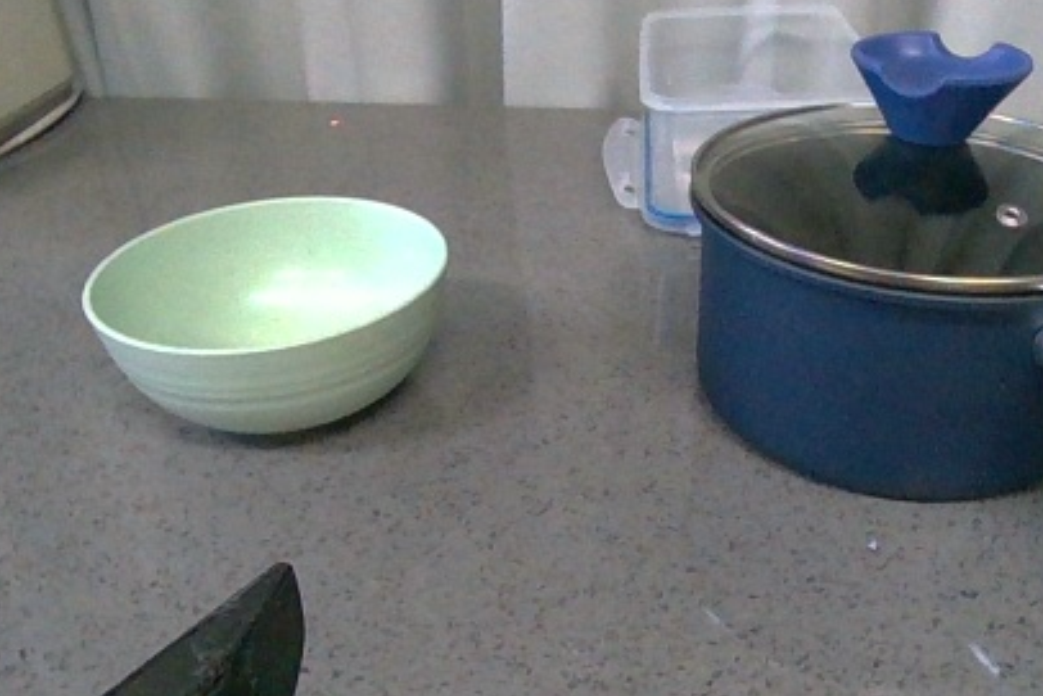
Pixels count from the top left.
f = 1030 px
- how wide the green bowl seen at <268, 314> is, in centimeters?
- 12.0 centimeters
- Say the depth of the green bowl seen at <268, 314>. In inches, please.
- 17.0 inches
